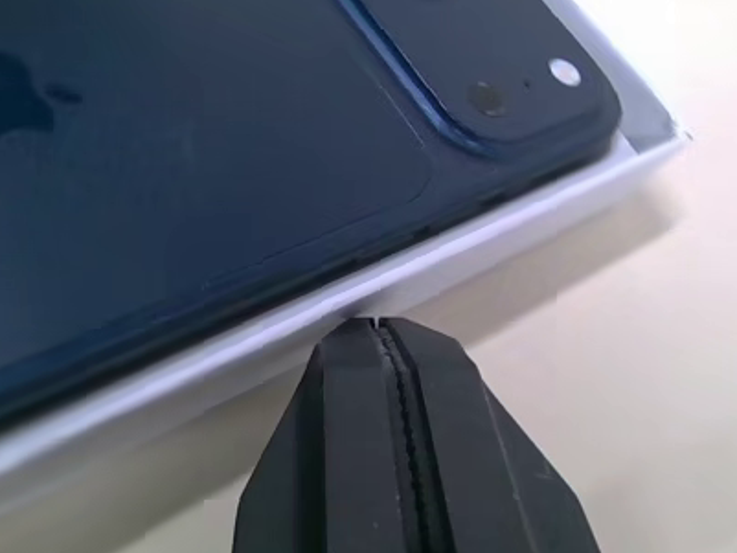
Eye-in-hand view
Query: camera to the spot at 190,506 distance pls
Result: ~0.094 m
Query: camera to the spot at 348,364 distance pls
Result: ~0.076 m
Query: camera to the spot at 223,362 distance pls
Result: ~0.087 m
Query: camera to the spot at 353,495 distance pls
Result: ~0.062 m
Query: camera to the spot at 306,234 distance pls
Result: ~0.096 m
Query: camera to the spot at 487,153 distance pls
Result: ~0.111 m
